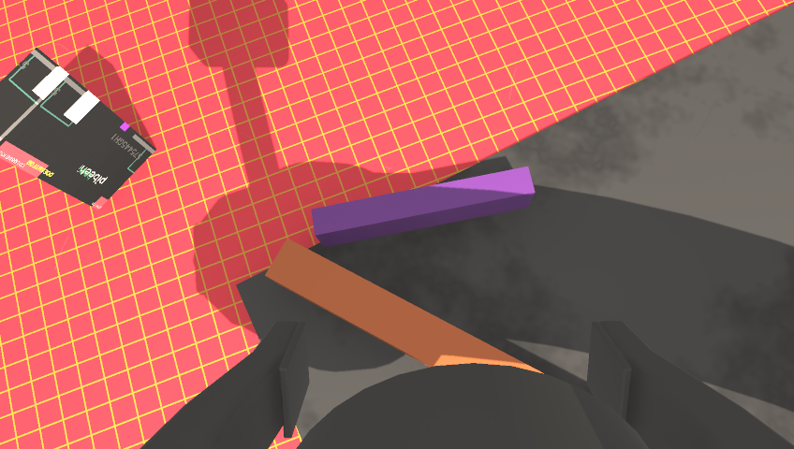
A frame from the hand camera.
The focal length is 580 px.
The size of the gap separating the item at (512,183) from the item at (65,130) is 94 millimetres.
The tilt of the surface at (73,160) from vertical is 0 degrees.
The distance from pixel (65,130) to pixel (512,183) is 186 millimetres.
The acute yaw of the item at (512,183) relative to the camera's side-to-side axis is 10 degrees.
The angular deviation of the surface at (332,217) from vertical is 90 degrees.
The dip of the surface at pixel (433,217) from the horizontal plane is 90 degrees.
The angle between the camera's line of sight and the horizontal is 73 degrees.
